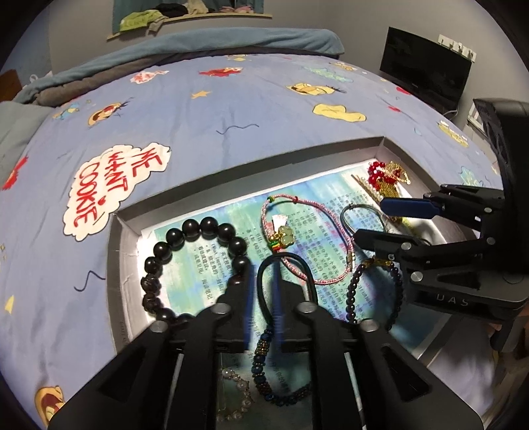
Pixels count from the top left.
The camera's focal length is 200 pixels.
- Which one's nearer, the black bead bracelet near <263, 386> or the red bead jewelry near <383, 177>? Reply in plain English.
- Between the black bead bracelet near <263, 386> and the red bead jewelry near <383, 177>, the lens is nearest to the black bead bracelet.
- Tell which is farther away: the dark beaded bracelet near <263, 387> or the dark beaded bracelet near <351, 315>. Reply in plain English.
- As for the dark beaded bracelet near <263, 387> and the dark beaded bracelet near <351, 315>, the farther away is the dark beaded bracelet near <351, 315>.
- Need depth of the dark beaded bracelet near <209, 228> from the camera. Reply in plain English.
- In this image, the depth of the dark beaded bracelet near <209, 228> is roughly 15.1 cm.
